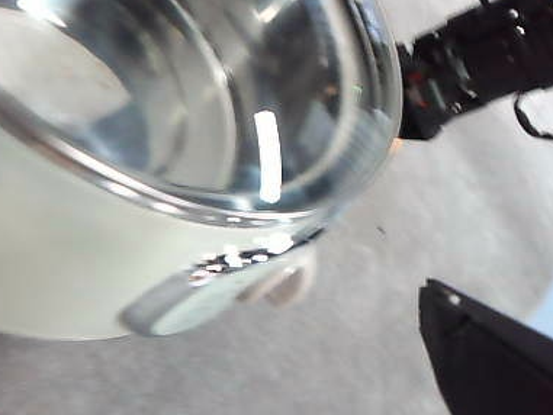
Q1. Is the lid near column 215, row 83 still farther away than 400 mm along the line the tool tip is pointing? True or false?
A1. False.

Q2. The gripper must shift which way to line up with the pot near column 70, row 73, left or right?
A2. Left.

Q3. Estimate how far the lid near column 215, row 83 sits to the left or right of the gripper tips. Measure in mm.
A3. Right by 9 mm.

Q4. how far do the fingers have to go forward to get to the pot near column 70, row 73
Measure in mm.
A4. 256 mm.

